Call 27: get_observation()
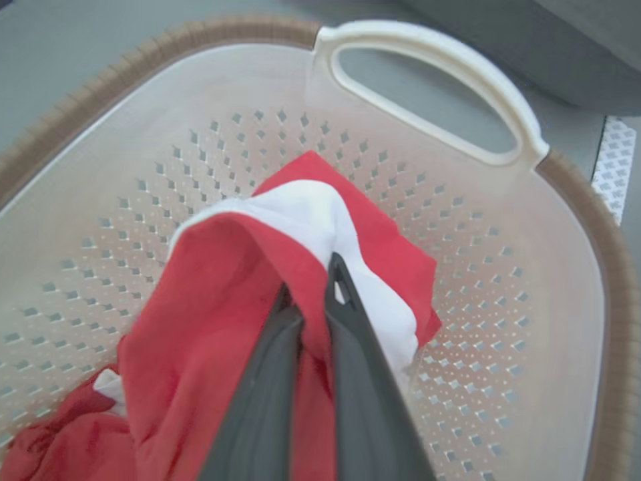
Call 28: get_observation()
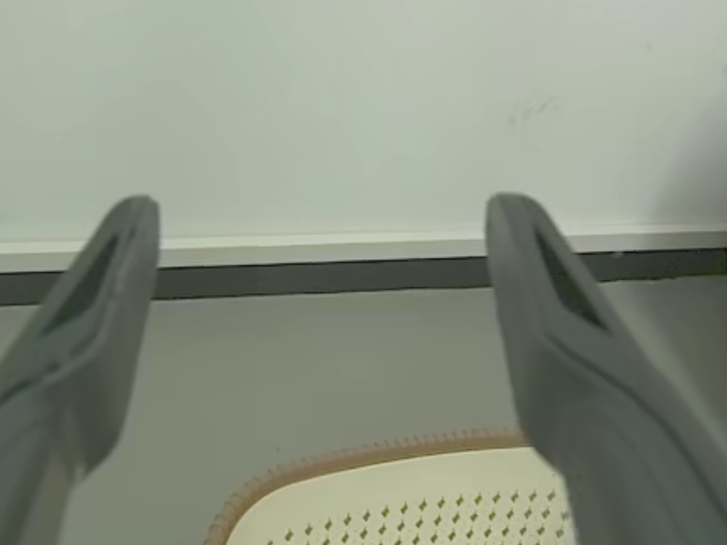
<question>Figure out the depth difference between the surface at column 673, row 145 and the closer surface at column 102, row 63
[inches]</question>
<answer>7.0 inches</answer>
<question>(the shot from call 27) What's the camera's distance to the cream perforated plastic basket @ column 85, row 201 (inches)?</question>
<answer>5.3 inches</answer>
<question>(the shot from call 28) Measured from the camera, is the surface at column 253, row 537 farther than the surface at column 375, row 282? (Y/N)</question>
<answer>N</answer>
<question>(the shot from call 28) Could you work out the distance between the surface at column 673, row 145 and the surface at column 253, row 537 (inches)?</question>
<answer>21.6 inches</answer>
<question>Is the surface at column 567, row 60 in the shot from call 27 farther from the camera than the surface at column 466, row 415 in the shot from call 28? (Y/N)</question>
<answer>N</answer>
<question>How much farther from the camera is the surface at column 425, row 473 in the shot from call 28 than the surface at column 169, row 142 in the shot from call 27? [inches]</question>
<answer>14.2 inches</answer>
